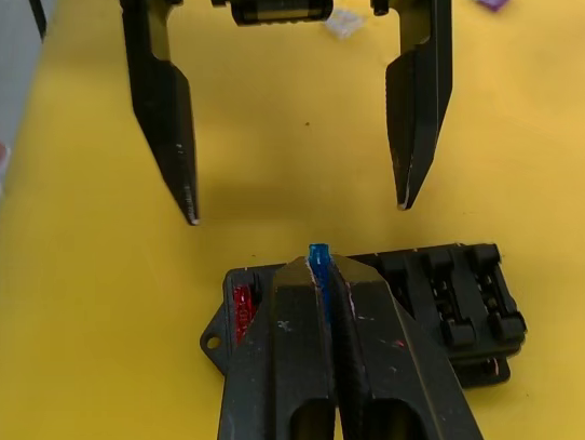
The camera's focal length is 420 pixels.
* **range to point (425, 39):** 13.2 centimeters.
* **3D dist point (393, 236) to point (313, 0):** 9.2 centimeters.
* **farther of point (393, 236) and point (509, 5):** Point (509, 5).
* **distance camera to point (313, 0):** 15.0 centimeters.
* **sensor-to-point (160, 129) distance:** 13.3 centimeters.
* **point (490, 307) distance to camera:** 13.7 centimeters.
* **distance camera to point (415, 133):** 13.3 centimeters.
